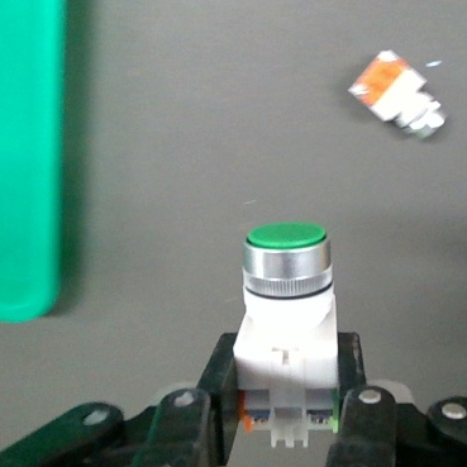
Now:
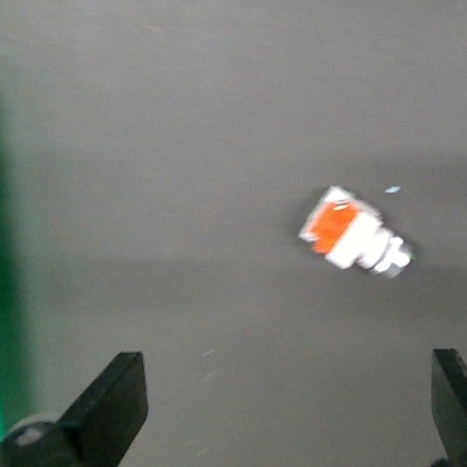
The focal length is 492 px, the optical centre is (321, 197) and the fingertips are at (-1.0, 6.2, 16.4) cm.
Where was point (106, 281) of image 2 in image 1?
[171, 118]
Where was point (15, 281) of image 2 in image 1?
[89, 113]
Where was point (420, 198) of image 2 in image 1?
[457, 73]
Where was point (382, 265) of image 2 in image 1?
[417, 124]
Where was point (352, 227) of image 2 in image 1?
[397, 81]
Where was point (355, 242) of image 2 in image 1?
[397, 97]
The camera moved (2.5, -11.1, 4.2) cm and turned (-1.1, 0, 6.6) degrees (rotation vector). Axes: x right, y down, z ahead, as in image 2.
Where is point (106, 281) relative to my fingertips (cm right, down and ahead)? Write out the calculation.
In image 1: (171, 118)
Lens distortion: small
Corrected for the turn = (171, 118) rotated by (1.1, 0, -6.6) degrees = (162, 126)
Disparity in y = 126 - 281 = -155 px
Pixels from centre = 126 - 197 = -71 px
Depth = (focal length * move down - pixels from centre * move ahead) / disparity = (492 * (-11.1) - (-71) * 4.2) / (-155) = (-5461.2 - (-298.2)) / (-155) = -5163 / (-155) = 33.3 cm
Right of the camera = (x - centre x) * depth / focal length = (106 - 321) * 33.3 / 492 = -14.6 cm
Down from the camera = (y - centre y) * depth / focal length = (281 - 197) * 33.3 / 492 = 5.7 cm
From the fingertips = (right, down, depth) - fingertips = (-14.6, 5.7, 33.3) - (-1.0, 6.2, 16.4) = (-13.6, -0.5, 16.9) cm
Would the fingertips close on that exact spot? no
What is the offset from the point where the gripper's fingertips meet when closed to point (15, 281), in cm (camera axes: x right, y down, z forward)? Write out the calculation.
In image 1: (89, 113)
Lens distortion: small
Corrected for the turn = (89, 113) rotated by (1.1, 0, -6.6) degrees = (80, 131)
Disparity in y = 131 - 281 = -150 px
Pixels from centre = 131 - 197 = -66 px
Depth = (focal length * move down - pixels from centre * move ahead) / disparity = (492 * (-11.1) - (-66) * 4.2) / (-150) = (-5461.2 - (-277.2)) / (-150) = -5184 / (-150) = 34.6 cm
Right of the camera ≈ -21.8 cm
Down from the camera ≈ 5.9 cm
From the fingertips = (right, down, depth) - fingertips = (-21.8, 5.9, 34.6) - (-1.0, 6.2, 16.4) = (-20.8, -0.3, 18.2) cm
Would the fingertips close on that exact spot? no
